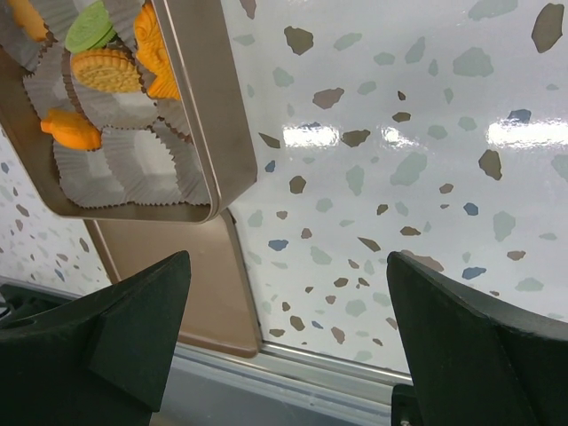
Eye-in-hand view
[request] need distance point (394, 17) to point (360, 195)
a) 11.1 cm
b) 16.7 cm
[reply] a) 11.1 cm
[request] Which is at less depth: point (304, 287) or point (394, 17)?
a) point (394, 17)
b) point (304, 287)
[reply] a) point (394, 17)
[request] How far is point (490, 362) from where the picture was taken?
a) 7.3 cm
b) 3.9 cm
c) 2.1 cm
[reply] a) 7.3 cm
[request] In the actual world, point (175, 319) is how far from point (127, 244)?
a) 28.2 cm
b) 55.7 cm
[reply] a) 28.2 cm
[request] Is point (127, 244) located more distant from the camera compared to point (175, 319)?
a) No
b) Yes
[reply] b) Yes
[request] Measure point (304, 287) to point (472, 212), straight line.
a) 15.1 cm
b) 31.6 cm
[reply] a) 15.1 cm
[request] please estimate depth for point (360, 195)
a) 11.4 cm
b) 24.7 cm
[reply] b) 24.7 cm
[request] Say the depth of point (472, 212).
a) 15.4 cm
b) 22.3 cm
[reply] b) 22.3 cm
